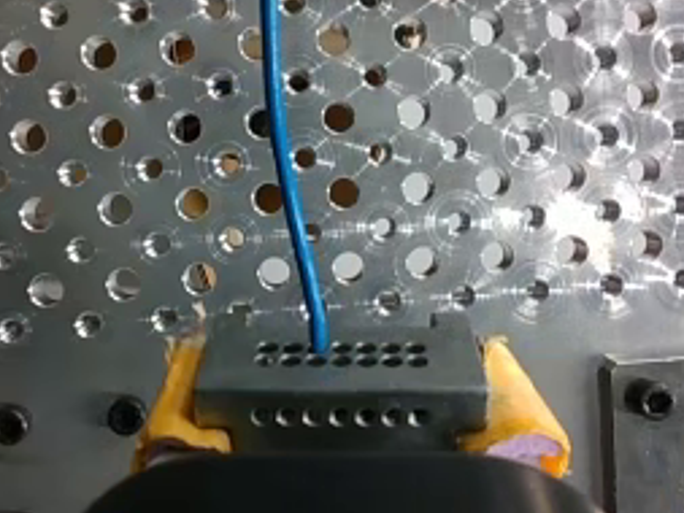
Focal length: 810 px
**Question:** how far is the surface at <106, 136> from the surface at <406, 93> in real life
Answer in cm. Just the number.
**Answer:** 8.0

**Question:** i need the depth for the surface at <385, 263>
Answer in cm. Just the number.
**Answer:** 21.8

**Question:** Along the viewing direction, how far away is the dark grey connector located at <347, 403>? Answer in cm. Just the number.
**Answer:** 10.7

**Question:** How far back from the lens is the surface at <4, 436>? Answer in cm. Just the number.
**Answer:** 21.2

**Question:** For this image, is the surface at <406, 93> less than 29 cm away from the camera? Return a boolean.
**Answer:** True

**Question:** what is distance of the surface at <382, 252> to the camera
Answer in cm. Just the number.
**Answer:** 21.7

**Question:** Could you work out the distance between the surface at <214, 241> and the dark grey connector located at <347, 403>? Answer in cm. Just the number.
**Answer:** 11.5

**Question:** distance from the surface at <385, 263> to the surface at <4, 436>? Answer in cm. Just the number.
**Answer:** 11.0

